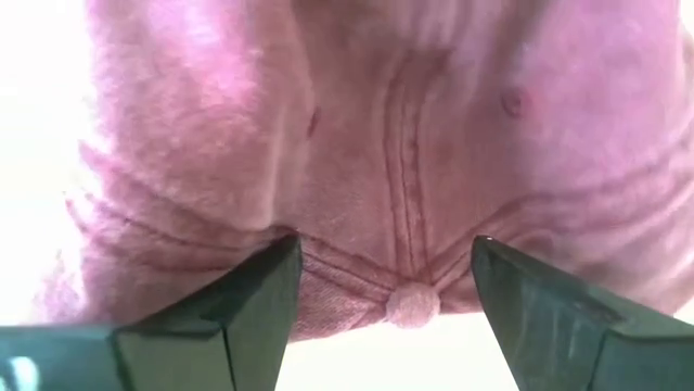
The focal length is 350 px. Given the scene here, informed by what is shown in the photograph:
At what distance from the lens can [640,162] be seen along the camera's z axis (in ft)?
0.414

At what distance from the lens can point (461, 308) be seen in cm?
12.4

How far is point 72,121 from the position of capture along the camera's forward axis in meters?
0.090

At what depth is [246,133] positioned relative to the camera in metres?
0.100

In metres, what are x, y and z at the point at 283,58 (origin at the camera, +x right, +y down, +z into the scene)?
(-0.018, -0.039, 0.102)

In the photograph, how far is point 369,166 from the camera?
0.114m

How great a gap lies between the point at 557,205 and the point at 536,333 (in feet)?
0.237

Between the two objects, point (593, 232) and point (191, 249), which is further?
point (593, 232)

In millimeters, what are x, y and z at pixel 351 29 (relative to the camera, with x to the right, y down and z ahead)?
(2, -51, 109)

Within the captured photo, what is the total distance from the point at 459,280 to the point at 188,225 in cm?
8.8

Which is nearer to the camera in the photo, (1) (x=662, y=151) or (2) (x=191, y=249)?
(2) (x=191, y=249)

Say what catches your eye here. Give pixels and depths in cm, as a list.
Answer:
- top button (412, 304): 11.7 cm
- maroon cap (378, 129): 11.4 cm

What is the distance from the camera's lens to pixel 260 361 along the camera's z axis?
0.069 m

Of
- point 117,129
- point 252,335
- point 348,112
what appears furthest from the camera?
point 348,112

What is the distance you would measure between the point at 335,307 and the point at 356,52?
0.081 m

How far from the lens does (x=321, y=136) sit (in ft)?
0.365

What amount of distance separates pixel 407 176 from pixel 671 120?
3.96 inches

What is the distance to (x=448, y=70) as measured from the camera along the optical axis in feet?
0.384
